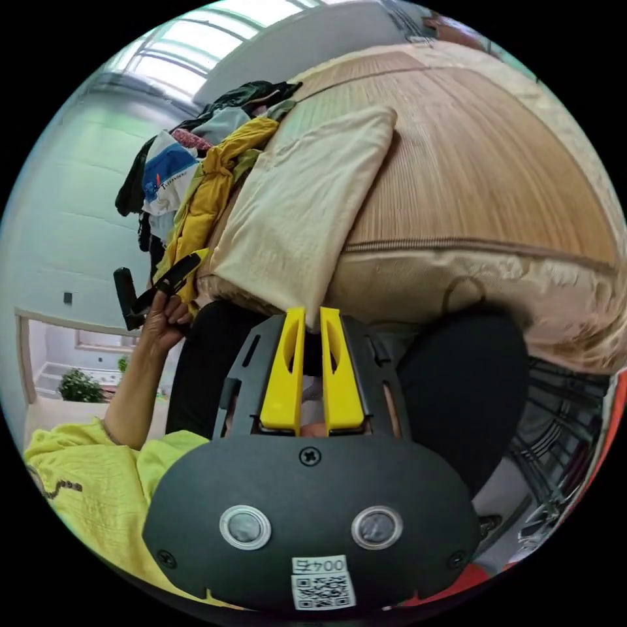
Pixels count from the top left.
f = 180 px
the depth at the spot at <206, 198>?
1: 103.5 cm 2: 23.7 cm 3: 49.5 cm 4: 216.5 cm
3
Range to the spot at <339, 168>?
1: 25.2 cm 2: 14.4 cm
1
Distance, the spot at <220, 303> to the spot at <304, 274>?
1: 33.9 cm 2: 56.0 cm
1
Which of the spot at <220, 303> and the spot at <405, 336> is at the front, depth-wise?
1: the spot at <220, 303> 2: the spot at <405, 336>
2
